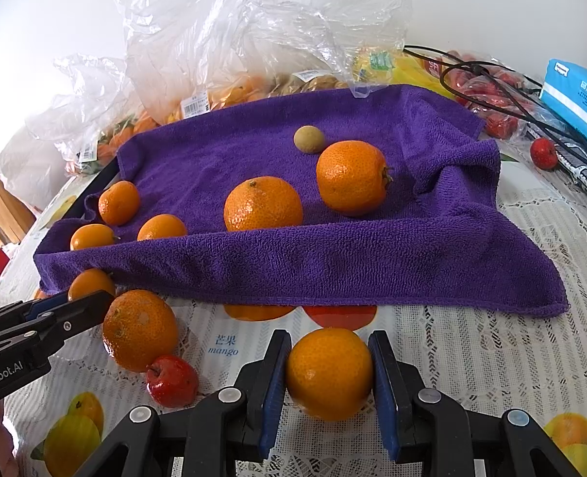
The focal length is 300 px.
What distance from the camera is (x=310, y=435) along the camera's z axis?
0.097 meters

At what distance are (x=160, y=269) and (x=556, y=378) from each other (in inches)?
7.99

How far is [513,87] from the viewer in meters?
0.228

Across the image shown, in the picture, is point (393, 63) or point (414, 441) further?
point (393, 63)

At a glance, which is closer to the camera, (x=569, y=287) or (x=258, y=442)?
(x=258, y=442)

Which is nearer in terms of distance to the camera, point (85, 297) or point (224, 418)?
point (224, 418)

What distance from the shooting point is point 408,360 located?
110 millimetres

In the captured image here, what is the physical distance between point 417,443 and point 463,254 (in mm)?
79

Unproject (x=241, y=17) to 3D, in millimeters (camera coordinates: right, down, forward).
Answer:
(-63, -235, 250)

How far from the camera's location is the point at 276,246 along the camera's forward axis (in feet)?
0.418

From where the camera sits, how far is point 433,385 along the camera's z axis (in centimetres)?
9.9

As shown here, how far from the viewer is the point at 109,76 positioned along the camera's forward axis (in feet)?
0.872

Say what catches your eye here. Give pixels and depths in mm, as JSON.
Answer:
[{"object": "small red fruit", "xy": [544, 153], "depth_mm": 170}, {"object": "towel", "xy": [324, 249], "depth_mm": 122}]

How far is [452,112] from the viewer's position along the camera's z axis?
21.5 cm

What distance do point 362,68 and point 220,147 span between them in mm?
174

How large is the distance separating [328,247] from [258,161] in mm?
152

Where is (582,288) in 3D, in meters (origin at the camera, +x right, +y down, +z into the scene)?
(0.153, 0.023, 0.101)

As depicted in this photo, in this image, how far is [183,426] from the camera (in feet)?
0.216
